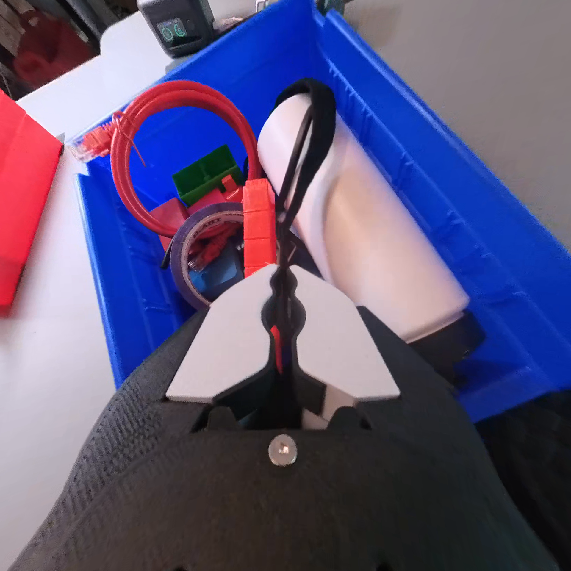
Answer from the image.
How far is the blue bin at 438,198 located from the white bottle at 364,222?
A. 43 millimetres B. 86 millimetres C. 172 millimetres
A
Which one is less deep in the scene, the blue bin at 438,198 or the green block at 206,176?
A. the blue bin B. the green block
A
Give an estimate of the distance between the purple tape roll at 197,247 and the green block at 206,176.
A. 72 millimetres B. 33 millimetres
A
Which one is farther, camera-wise: the purple tape roll at 197,247 or the orange block at 259,228?
A. the purple tape roll B. the orange block
A
please estimate depth for the white bottle at 364,222
A. 151 millimetres B. 85 millimetres
A
Which is nearer in depth, the surface at 552,252 or the surface at 84,142?
A. the surface at 84,142 B. the surface at 552,252
B
The surface at 84,142 is how far from the orange block at 259,228?
A. 49 millimetres B. 85 millimetres C. 258 millimetres D. 148 millimetres
D
